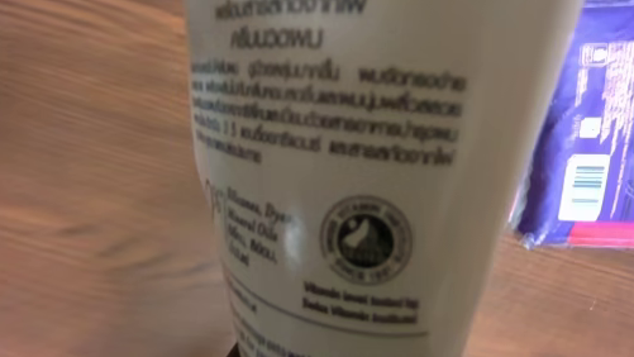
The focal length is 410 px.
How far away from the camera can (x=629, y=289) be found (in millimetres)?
265

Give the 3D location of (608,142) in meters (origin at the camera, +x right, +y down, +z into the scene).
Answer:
(0.140, -0.017, 0.190)

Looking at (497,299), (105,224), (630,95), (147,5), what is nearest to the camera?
(630,95)

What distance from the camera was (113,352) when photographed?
33.1cm

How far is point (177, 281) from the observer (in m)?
0.31

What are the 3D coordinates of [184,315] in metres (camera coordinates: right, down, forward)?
(-0.100, 0.103, 0.314)

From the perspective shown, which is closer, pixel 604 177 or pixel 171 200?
pixel 604 177

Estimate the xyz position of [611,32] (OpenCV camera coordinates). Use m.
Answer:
(0.134, -0.067, 0.179)

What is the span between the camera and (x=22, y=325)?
13.19 inches

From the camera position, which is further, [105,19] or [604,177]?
[105,19]

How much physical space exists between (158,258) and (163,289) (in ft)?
0.08

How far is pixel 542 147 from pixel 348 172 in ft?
0.62

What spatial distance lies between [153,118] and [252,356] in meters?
0.24

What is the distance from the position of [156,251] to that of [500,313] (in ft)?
0.82

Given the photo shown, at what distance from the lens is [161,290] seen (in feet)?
1.02

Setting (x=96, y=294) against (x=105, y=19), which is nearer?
(x=105, y=19)

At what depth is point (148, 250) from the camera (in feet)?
0.99

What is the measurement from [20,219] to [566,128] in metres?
0.36

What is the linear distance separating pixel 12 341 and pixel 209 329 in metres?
0.17

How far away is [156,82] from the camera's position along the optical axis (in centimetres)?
27.0

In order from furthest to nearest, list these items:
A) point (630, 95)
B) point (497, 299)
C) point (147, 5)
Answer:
1. point (497, 299)
2. point (147, 5)
3. point (630, 95)

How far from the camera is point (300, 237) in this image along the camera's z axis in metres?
0.06

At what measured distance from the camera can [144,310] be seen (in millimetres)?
317
